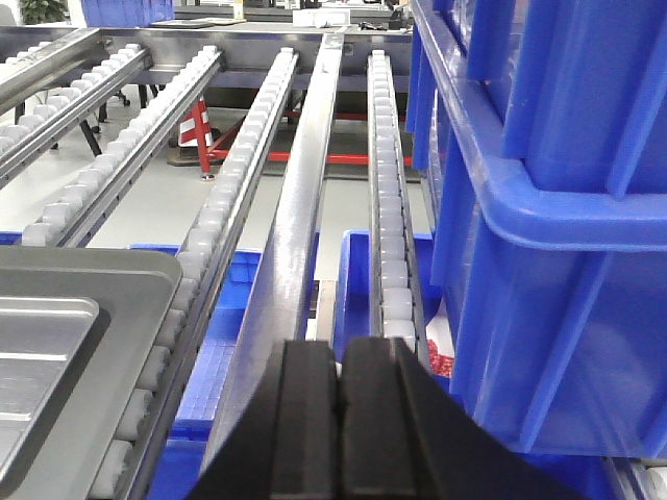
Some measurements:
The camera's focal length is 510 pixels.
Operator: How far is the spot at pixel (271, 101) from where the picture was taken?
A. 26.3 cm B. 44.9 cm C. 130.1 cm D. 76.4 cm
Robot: D
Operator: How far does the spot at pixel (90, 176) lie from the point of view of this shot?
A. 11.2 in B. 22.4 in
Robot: B
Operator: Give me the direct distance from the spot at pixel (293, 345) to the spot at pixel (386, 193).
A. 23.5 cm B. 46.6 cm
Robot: B
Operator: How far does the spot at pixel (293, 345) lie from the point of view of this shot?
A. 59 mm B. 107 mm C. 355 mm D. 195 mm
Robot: B
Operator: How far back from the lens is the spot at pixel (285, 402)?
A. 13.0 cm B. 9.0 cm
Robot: B
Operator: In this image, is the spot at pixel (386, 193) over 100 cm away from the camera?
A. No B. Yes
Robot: A
